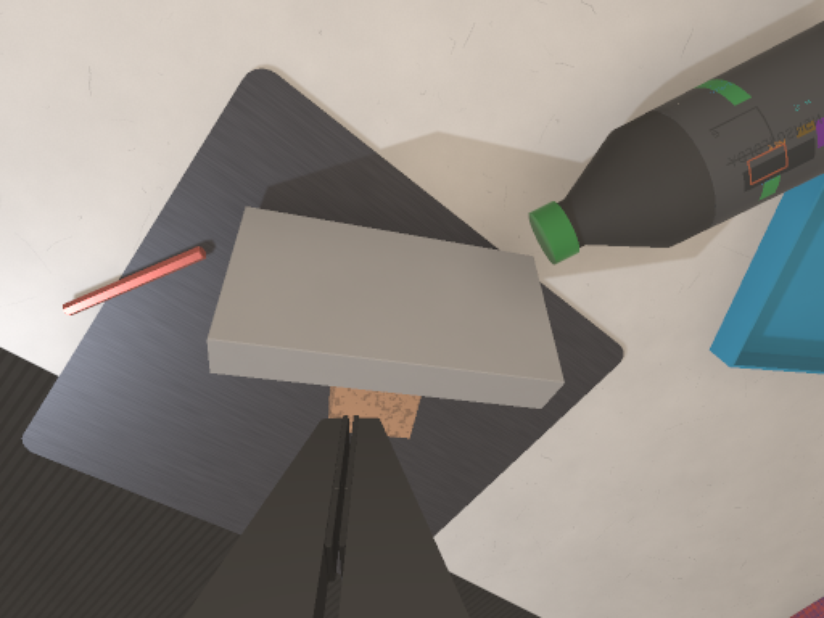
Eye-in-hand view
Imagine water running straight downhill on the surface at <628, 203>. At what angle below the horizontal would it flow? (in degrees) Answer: 34 degrees.
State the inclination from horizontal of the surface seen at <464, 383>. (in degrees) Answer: 24 degrees.
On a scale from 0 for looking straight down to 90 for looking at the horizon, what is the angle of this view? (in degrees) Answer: 28 degrees.
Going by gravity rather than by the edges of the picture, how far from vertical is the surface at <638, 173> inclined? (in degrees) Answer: 41 degrees.
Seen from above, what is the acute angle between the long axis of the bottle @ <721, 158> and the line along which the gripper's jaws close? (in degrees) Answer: 27 degrees.
